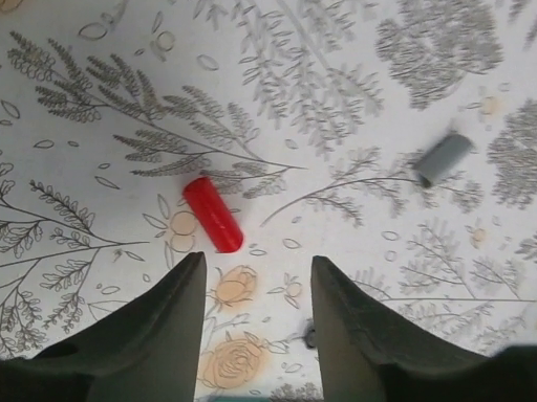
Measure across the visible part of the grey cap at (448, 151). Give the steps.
Actual size ≈ 3.2 cm
Opposite edges: (417, 178), (466, 137)
Size in the image = √((466 - 417)² + (178 - 137)²) = 64 px
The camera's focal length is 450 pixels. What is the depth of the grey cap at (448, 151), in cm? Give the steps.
Distance from the camera = focal length · actual size / size in the image = 450 · 3.2 / 64 = 22.5 cm
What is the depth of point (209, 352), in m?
0.200
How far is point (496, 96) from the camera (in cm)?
22.8
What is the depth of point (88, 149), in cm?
15.5
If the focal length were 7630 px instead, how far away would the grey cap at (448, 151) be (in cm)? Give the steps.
Distance from the camera = focal length · actual size / size in the image = 7630 · 3.2 / 64 = 381.5 cm
